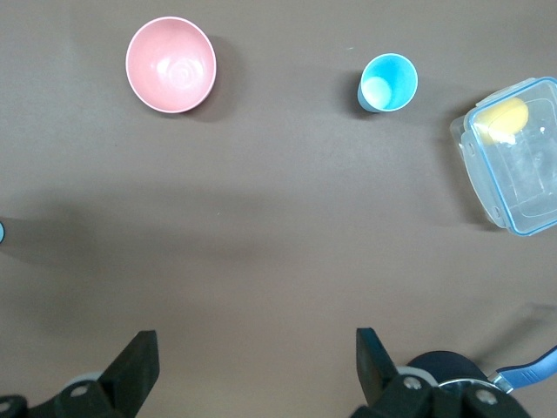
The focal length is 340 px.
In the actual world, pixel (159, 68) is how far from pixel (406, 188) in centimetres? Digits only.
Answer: 43.7
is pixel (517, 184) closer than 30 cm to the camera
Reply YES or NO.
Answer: NO
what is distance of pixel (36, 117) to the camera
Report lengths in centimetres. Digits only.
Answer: 55.6
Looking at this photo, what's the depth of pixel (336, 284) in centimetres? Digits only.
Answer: 58.2
